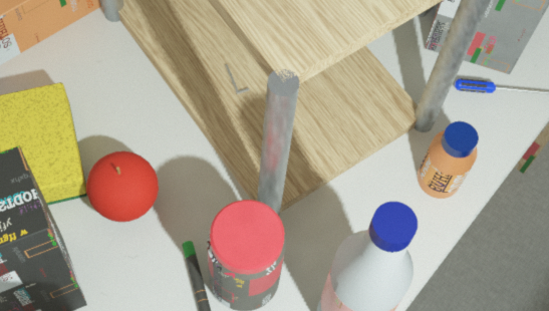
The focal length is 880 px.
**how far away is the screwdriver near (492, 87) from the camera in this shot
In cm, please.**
About 88.3 cm.

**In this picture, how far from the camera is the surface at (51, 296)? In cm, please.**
72.1 cm, roughly.

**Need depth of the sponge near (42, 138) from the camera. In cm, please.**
Around 80.2 cm.

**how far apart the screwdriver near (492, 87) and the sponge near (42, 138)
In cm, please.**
Approximately 44.0 cm.

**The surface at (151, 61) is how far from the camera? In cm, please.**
About 88.5 cm from the camera.

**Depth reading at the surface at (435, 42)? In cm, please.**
Maybe 89.6 cm.

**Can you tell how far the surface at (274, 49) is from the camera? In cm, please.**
60.0 cm or so.

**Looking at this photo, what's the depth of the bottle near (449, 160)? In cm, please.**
That's 77.7 cm.

